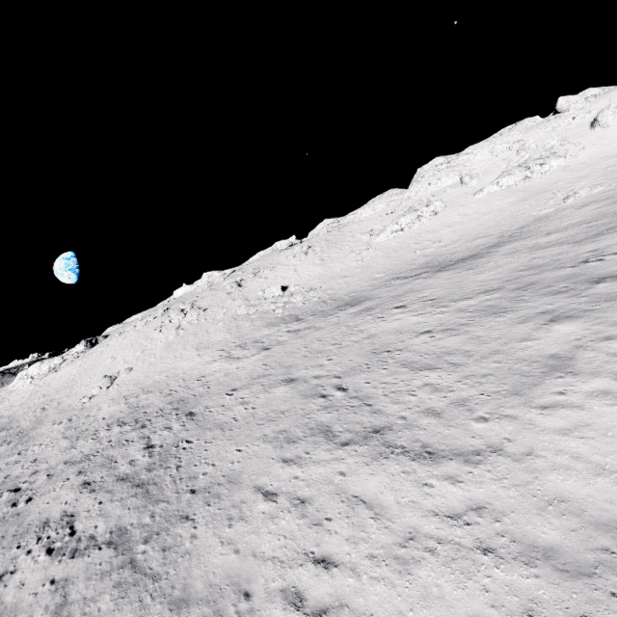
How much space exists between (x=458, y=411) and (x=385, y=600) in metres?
6.45

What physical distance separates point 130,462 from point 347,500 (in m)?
12.6

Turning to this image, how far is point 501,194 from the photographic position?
141ft

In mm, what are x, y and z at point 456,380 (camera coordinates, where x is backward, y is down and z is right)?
(-12930, 3010, 6202)

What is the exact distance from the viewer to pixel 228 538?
974cm

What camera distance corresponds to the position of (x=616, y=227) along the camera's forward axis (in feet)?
68.4

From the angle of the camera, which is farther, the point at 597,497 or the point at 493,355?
the point at 493,355

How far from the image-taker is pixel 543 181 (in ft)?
133

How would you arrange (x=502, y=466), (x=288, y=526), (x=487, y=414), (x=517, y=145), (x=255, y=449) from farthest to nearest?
(x=517, y=145) → (x=255, y=449) → (x=487, y=414) → (x=288, y=526) → (x=502, y=466)

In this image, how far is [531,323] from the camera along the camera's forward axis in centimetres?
1434

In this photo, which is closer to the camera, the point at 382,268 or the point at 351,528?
the point at 351,528

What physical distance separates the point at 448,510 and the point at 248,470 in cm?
750

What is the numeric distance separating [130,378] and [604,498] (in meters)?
36.5

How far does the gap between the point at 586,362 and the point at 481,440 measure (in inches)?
197

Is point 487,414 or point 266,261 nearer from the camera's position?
point 487,414

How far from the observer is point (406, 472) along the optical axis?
9.76 meters

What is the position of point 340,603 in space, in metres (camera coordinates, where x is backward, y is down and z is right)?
(-7.14, 6.82, 0.75)

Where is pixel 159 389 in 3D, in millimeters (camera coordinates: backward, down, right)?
(-26938, 7113, -13006)

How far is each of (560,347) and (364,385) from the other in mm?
8036

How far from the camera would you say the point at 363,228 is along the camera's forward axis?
53531 mm

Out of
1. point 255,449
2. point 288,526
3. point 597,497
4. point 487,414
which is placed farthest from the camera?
point 255,449

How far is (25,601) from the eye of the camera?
993 centimetres

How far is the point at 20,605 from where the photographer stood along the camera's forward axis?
982 centimetres
